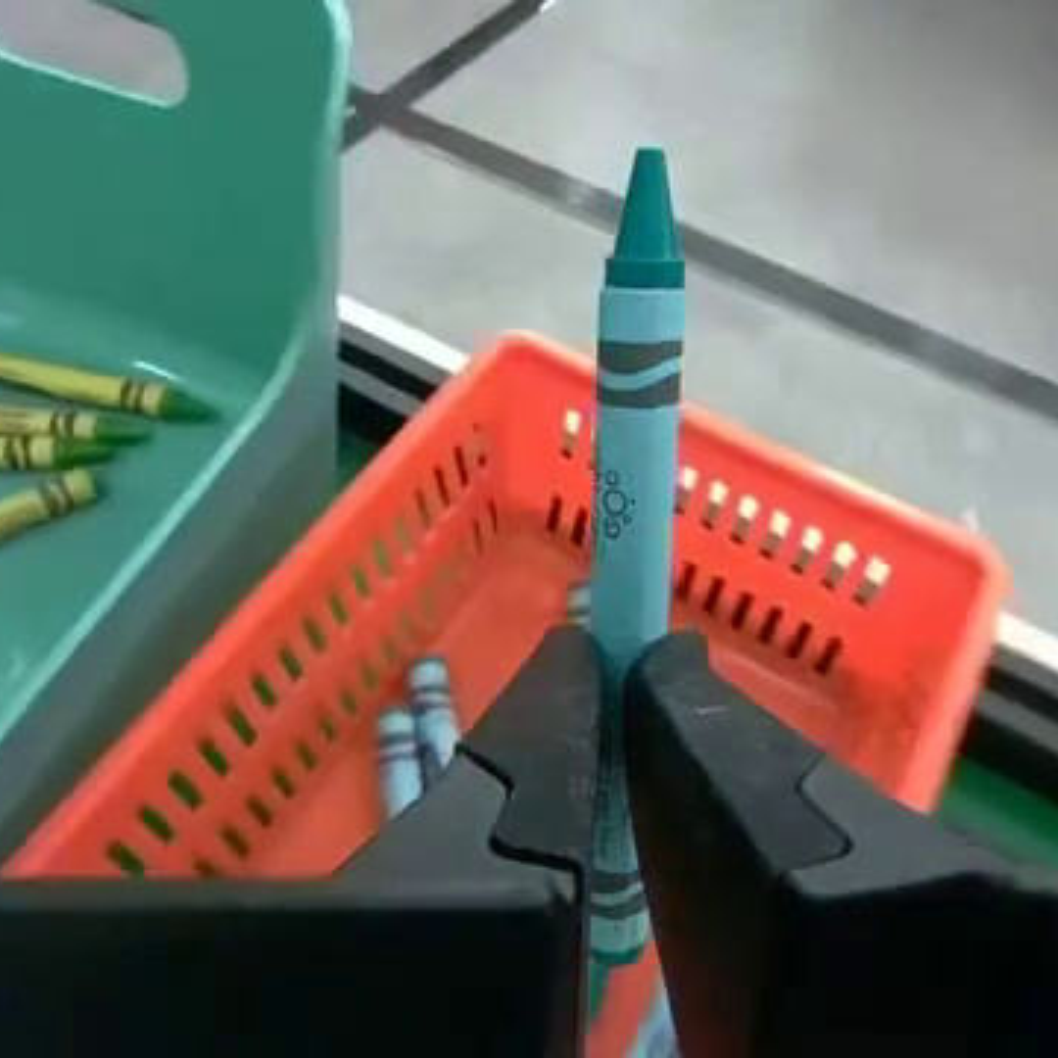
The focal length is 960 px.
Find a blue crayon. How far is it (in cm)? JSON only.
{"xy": [645, 277], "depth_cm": 9.1}
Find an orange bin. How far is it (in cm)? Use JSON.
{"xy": [833, 589], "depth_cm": 19.6}
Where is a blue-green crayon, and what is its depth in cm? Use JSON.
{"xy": [398, 724], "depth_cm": 20.1}
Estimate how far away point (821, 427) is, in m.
1.382
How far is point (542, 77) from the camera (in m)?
1.888
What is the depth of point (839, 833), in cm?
6.3
